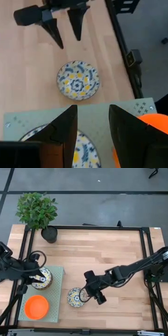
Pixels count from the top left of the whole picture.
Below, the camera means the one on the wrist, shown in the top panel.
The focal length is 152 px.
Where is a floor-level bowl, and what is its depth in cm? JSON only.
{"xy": [78, 80], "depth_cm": 47.9}
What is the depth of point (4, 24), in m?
0.556
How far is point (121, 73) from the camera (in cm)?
51.4
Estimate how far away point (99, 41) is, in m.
0.556
